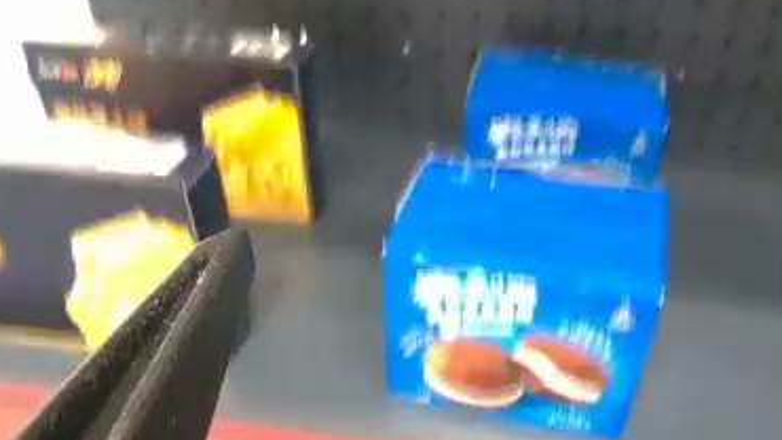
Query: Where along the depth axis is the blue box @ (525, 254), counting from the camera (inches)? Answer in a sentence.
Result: The camera sees the blue box @ (525, 254) at a depth of 10.7 inches.
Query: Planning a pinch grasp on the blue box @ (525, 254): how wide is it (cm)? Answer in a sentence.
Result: The real width of the blue box @ (525, 254) is roughly 10.8 centimeters.
